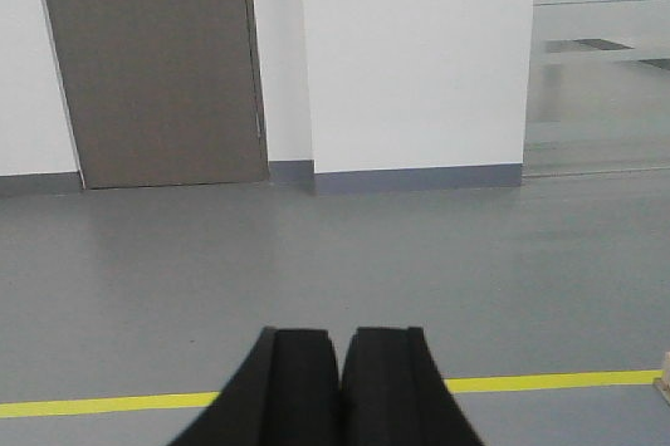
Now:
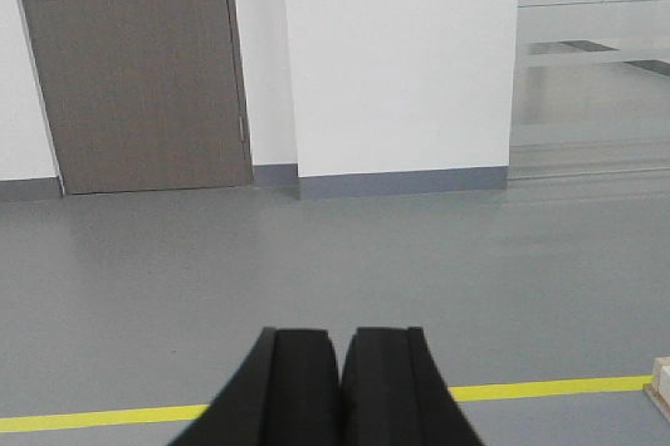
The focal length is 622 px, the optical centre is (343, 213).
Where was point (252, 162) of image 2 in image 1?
[268, 158]
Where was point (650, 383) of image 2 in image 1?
[660, 377]
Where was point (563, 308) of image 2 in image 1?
[575, 303]
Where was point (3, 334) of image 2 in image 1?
[26, 322]
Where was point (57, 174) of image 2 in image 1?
[77, 168]
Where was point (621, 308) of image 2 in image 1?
[633, 304]
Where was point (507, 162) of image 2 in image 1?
[521, 160]
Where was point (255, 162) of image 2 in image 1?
[271, 158]
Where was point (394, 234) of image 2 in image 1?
[407, 230]
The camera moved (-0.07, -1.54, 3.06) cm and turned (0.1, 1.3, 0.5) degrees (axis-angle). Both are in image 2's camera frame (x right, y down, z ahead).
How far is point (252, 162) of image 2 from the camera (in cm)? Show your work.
In image 1: (268, 158)
Lens distortion: small
Corrected for the turn = (268, 158) rotated by (-0.1, -1.3, -0.5) degrees = (253, 160)
Shift in y = 160 - 162 = -2 px, too small to triangulate
Estimated depth ≈ 296.8 cm
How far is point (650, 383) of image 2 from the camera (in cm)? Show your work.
In image 1: (660, 377)
Lens distortion: small
Corrected for the turn = (660, 377) rotated by (-0.1, -1.3, -0.5) degrees = (644, 374)
Shift in y = 374 - 383 = -9 px, too small to triangulate
Estimated depth ≈ 149.0 cm
